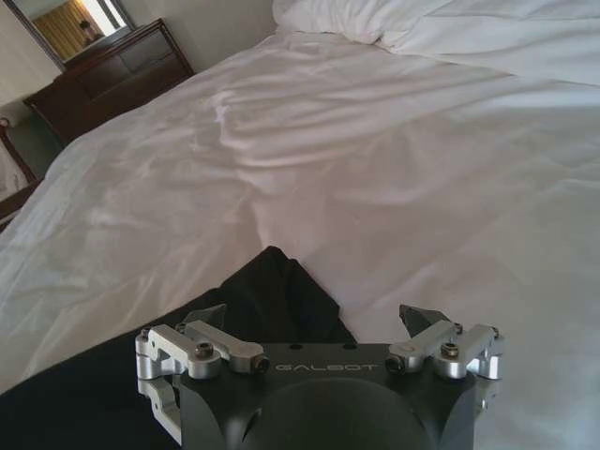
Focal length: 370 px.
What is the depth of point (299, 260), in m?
0.341
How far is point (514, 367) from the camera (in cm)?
19.0
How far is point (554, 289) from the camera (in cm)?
21.0
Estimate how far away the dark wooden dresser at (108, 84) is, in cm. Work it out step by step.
Real size ≈ 113.8 cm
Endpoints: (46, 121), (176, 45)
Apparent size = √((176 − 46)² + (121 − 45)²) = 151 px
Distance from the camera = focal length × real size / apparent size = 370 × 113.8 / 151 = 278.8 cm
